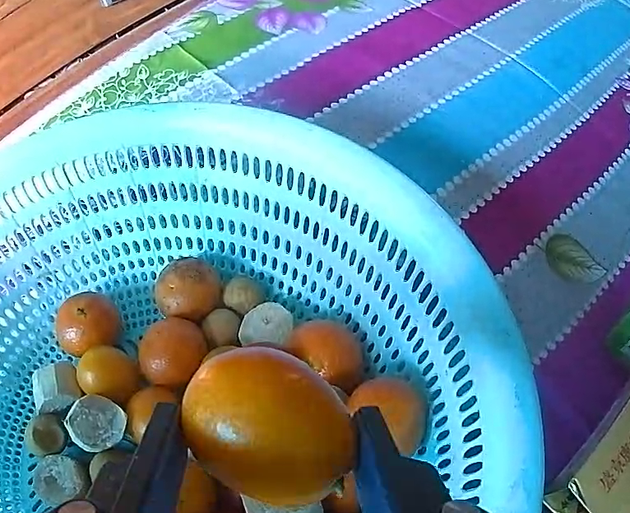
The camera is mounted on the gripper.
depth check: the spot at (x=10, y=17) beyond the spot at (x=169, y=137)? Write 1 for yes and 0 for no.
1
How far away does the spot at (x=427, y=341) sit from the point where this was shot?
Roughly 226 millimetres from the viewpoint.
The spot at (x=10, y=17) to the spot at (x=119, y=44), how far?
Somewhere around 267 millimetres.
